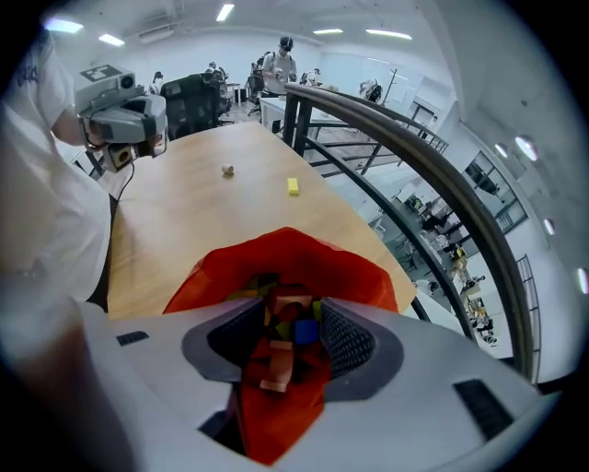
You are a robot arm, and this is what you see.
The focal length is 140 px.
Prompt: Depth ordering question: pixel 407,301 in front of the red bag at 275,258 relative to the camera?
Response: No.

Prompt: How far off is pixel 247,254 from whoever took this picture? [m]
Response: I'd say 0.105 m.

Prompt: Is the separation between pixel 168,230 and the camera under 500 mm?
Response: Yes.

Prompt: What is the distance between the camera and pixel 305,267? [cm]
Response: About 12.0 cm from the camera.

